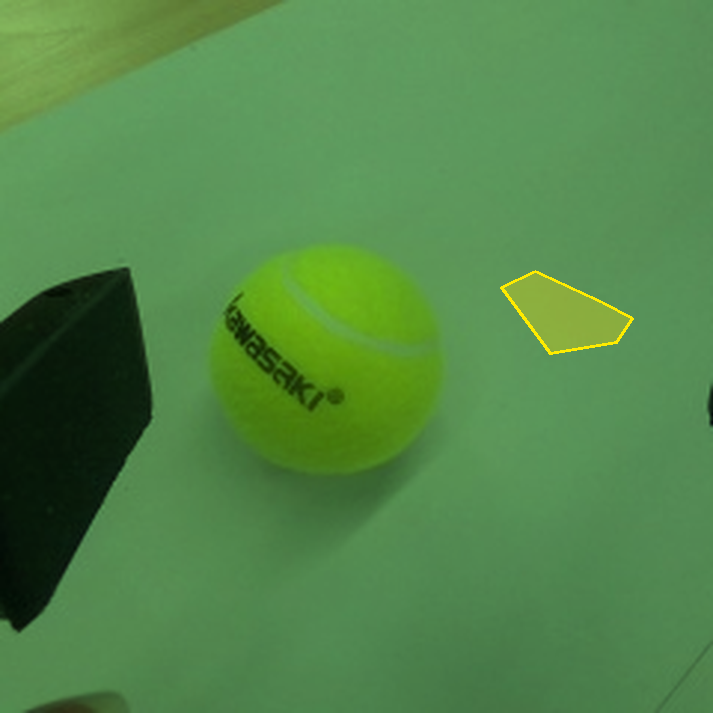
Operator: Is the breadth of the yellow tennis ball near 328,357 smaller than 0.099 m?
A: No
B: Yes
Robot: B
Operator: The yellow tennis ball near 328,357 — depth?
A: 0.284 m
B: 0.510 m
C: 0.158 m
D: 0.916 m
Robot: C
